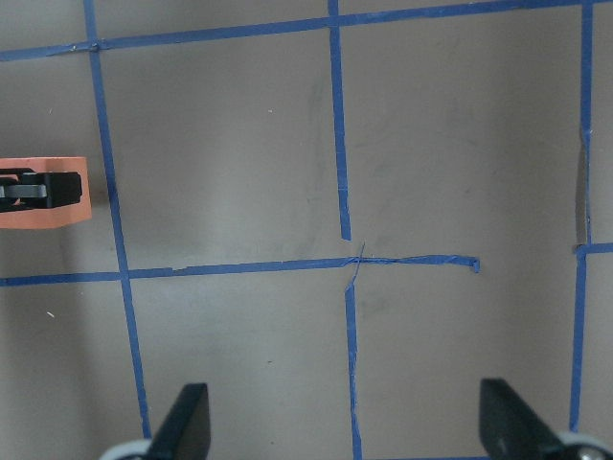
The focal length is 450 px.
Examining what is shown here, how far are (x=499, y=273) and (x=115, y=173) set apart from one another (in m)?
0.412

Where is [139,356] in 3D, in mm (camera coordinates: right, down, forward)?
(-190, 142, 503)

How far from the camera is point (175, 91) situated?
44.5 cm

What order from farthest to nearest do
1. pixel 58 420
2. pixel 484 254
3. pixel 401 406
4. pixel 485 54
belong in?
1. pixel 58 420
2. pixel 401 406
3. pixel 484 254
4. pixel 485 54

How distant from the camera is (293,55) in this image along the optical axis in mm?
432

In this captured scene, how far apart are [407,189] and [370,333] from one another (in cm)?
15.9

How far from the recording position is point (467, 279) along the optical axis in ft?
1.515

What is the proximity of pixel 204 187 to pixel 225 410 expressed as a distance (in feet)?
0.838

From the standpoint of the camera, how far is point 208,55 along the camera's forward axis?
1.433 ft

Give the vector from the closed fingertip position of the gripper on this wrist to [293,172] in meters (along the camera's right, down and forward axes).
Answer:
(-0.027, -0.117, 0.293)

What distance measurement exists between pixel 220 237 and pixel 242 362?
14.4 cm

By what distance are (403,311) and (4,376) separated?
0.469 meters

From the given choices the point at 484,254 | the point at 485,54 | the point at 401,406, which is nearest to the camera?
the point at 485,54

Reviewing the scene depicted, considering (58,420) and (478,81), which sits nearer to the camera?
(478,81)

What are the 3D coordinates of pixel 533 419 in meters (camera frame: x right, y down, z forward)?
(0.060, 0.050, 0.117)

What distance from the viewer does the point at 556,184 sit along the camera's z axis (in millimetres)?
438

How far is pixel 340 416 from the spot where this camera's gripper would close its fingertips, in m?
0.373

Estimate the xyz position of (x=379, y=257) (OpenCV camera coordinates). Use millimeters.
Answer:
(75, 27, 464)

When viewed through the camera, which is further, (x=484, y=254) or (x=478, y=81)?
(x=484, y=254)

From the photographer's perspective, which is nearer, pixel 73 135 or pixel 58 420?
pixel 73 135

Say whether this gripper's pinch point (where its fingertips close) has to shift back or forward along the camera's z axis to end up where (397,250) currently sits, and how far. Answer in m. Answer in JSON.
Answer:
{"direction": "forward", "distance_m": 0.301}

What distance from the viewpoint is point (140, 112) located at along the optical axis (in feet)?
1.482

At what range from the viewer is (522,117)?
1.406 ft

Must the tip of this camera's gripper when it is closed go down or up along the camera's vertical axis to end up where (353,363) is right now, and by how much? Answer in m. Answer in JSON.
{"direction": "down", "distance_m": 0.087}

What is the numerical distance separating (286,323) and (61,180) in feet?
0.847

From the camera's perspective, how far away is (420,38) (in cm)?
42.1

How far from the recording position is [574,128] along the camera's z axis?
42.7 centimetres
